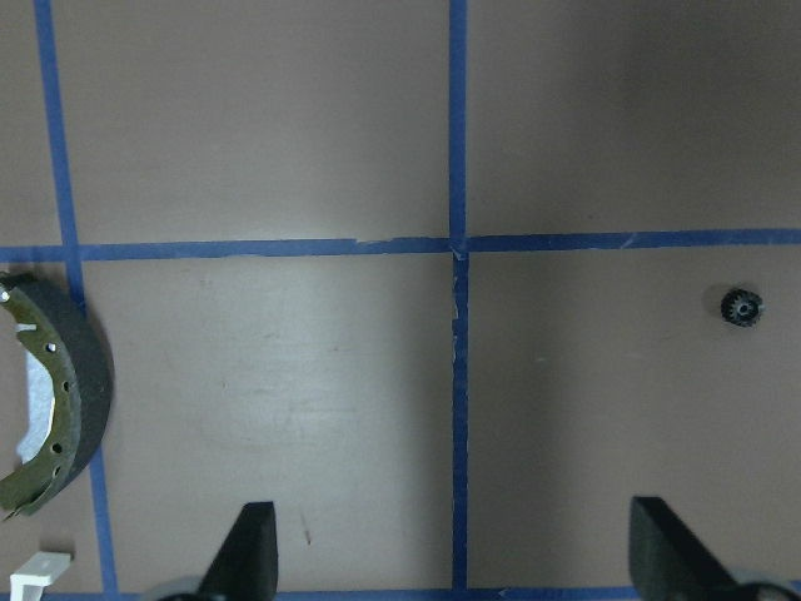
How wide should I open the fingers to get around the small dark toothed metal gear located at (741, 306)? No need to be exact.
2 centimetres

